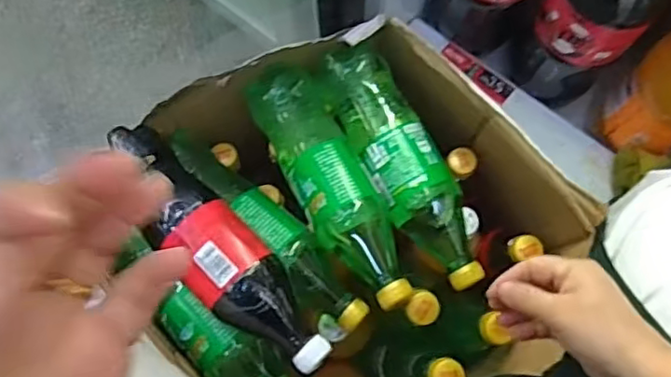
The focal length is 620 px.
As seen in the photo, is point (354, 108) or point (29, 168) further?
point (29, 168)

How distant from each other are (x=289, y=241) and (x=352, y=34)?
20.3 cm

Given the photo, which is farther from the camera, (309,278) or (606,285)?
(309,278)

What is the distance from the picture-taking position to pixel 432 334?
647 millimetres

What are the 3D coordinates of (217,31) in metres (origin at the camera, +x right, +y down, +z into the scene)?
(-0.177, -0.235, 0.936)

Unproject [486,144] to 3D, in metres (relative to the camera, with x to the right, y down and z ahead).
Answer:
(0.147, -0.043, 0.606)

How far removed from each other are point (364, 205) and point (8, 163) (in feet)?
1.52

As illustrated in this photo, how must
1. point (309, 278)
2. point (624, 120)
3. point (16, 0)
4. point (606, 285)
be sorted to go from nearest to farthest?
point (606, 285), point (309, 278), point (624, 120), point (16, 0)

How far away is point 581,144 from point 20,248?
2.192 feet

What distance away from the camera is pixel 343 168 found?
563 mm

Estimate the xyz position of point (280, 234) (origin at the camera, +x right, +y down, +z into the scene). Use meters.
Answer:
(-0.049, 0.041, 0.557)

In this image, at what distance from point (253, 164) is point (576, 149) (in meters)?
0.38

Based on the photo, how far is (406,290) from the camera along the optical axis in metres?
0.53

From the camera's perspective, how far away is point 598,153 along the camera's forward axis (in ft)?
2.37

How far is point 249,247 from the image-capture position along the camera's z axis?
1.652 feet

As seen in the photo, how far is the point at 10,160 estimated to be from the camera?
0.76m

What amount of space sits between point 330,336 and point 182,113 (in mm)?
251

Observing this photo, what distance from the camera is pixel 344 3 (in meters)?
0.56

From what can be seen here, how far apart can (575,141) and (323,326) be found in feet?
1.24

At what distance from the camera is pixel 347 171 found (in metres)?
0.56

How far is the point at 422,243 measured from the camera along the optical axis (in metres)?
0.58

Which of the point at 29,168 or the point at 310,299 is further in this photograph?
the point at 29,168

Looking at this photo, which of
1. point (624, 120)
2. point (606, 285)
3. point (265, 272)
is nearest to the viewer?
point (606, 285)
